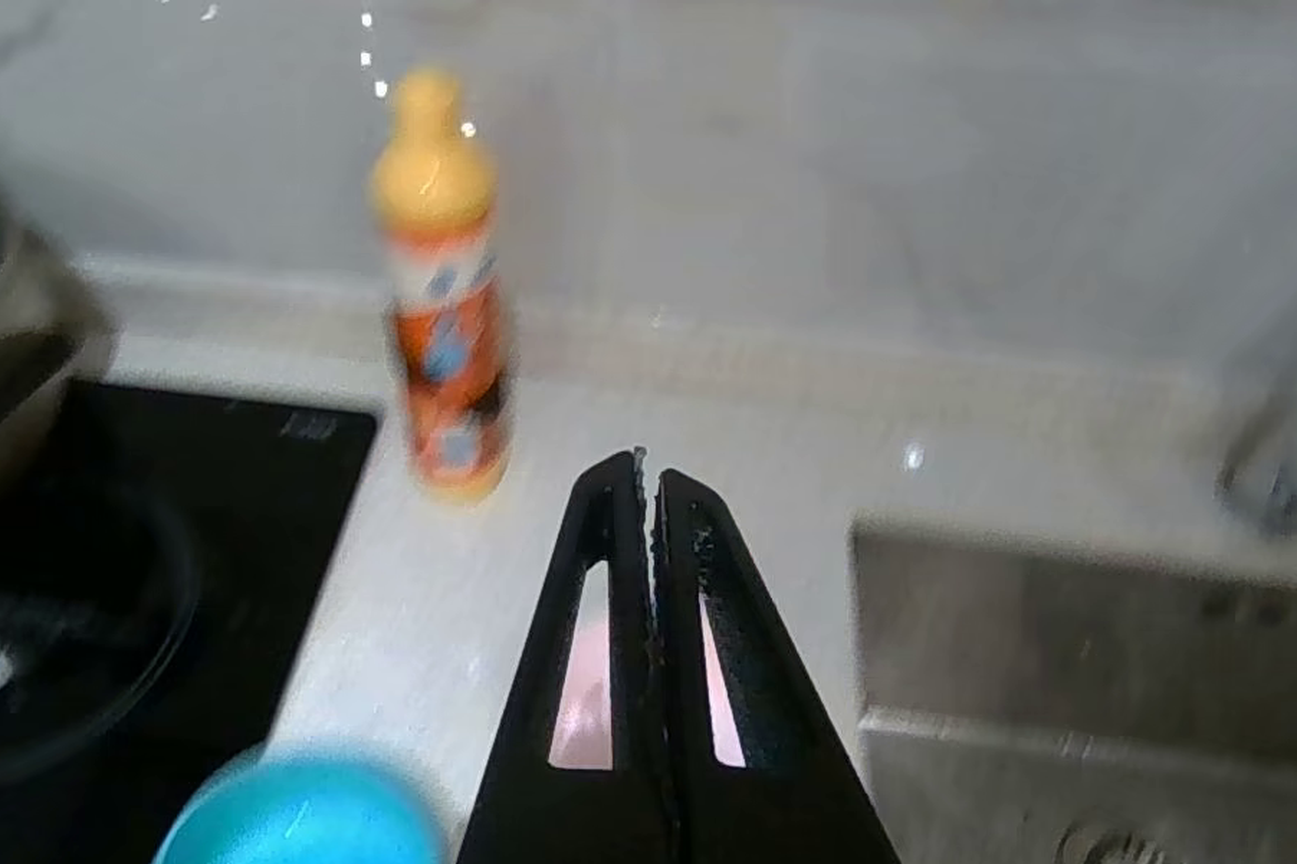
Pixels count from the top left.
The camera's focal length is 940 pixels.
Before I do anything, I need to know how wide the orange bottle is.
~4.8 cm.

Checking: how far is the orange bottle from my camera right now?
~40.3 cm.

